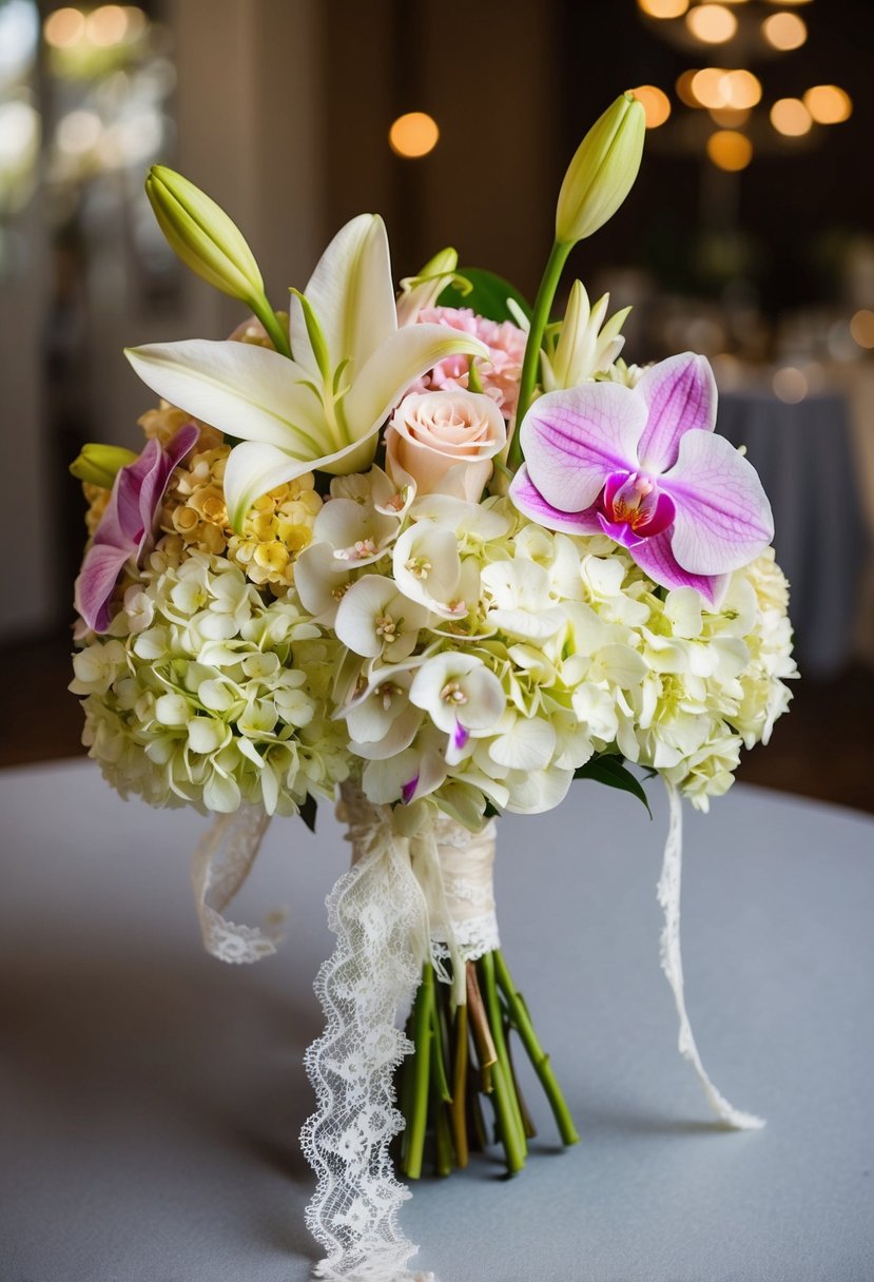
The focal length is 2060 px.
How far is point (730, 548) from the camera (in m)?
0.74
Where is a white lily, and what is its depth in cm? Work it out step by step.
Pixel: (316, 373)
Opposite edges: (221, 429), (396, 314)
Apparent span = √((396 - 221)² + (429 - 314)²) = 209 px
True span ≈ 7.6 cm
Depth = focal length · true span / apparent span = 2060 · 7.6 / 209 = 74.9 cm
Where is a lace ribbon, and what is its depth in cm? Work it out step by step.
Pixel: (676, 967)
Opposite edges: (665, 779), (726, 1126)
Apparent span = √((726 - 665)² + (1126 - 779)²) = 352 px
True span ≈ 14.1 cm
Depth = focal length · true span / apparent span = 2060 · 14.1 / 352 = 82.5 cm
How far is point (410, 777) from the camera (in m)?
0.72
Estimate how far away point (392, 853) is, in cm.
77.9
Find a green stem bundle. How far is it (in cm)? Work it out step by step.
Pixel: (470, 1073)
Opposite edges: (463, 1165), (481, 957)
Apparent span = √((481 - 463)² + (1165 - 957)²) = 209 px
True span ≈ 8.2 cm
Depth = focal length · true span / apparent span = 2060 · 8.2 / 209 = 80.8 cm
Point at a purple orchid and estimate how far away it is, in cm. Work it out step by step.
Pixel: (646, 474)
Opposite edges: (530, 408), (766, 544)
Apparent span = √((766 - 530)² + (544 - 408)²) = 272 px
True span ≈ 9.8 cm
Depth = focal length · true span / apparent span = 2060 · 9.8 / 272 = 74.2 cm
